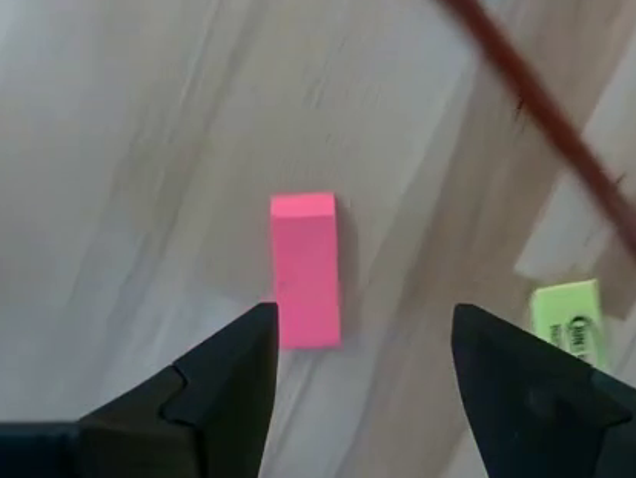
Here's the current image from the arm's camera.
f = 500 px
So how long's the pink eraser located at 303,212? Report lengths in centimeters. Somewhere around 5.0 centimeters.
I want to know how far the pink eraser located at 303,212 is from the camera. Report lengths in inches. Estimated at 6.2 inches.
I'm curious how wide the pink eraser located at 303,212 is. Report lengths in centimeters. 2.0 centimeters or so.
